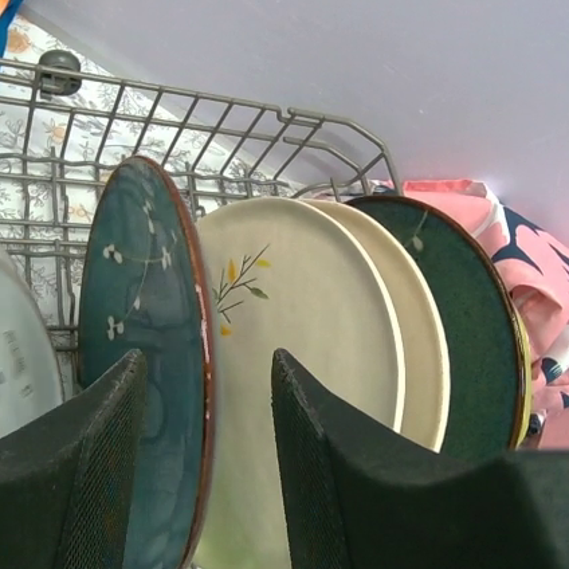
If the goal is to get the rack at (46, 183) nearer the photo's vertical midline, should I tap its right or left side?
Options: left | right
left
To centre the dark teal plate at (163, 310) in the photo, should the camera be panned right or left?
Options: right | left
left
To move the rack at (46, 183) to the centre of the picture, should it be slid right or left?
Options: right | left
right
